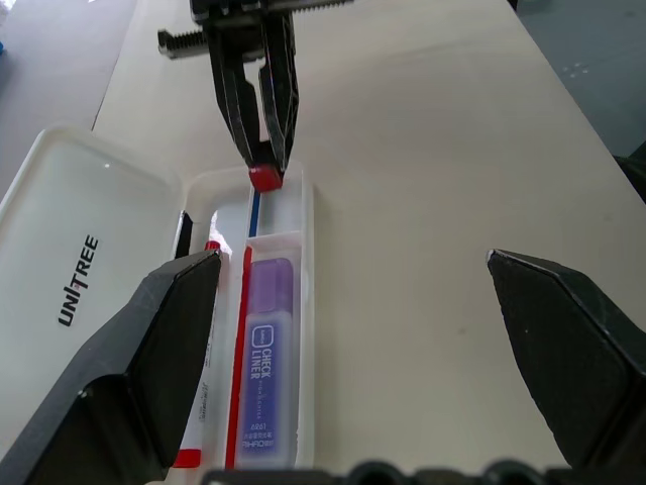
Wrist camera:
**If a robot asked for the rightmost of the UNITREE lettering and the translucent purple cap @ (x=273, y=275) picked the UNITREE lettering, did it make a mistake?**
yes

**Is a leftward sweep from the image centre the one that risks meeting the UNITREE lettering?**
yes

